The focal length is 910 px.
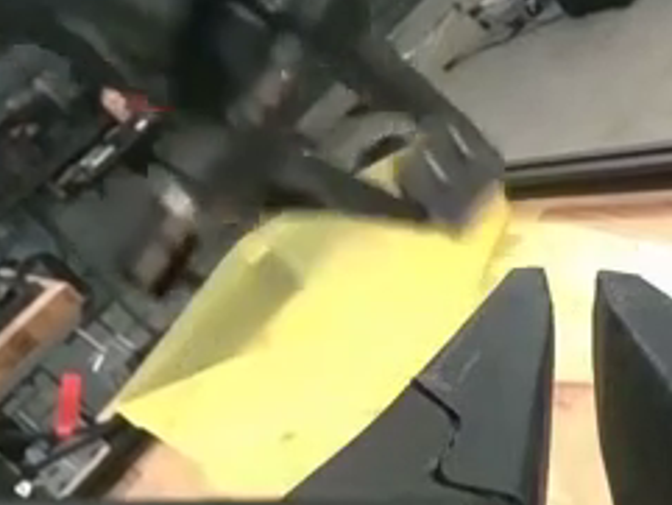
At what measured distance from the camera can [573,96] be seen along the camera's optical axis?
10.276 ft

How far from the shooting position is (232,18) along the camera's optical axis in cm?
33.0

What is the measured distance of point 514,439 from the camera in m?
0.067

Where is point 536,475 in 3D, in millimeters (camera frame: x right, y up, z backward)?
(16, -18, -73)

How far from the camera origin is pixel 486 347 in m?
0.084

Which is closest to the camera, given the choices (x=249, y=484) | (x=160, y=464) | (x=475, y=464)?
(x=475, y=464)

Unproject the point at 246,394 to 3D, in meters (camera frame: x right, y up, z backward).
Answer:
(-0.051, -0.084, -0.578)

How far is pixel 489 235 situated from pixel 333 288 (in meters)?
0.185

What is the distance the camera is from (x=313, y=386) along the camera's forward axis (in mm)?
544

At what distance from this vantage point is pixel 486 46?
4.406 m

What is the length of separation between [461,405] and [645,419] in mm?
22

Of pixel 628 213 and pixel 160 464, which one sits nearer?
pixel 628 213

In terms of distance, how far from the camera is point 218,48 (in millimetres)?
330

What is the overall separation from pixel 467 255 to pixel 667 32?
2711 mm

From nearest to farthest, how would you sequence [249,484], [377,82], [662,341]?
[662,341], [377,82], [249,484]

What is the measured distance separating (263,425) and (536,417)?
1.739 ft

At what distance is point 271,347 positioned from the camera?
2.377ft

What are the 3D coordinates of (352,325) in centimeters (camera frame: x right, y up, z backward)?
(1.4, -4.9, -64.4)

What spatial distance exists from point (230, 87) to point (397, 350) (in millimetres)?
237

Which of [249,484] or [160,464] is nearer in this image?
[249,484]

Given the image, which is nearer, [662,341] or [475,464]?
[475,464]

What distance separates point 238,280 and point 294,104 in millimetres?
432

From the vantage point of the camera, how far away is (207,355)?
0.718 m
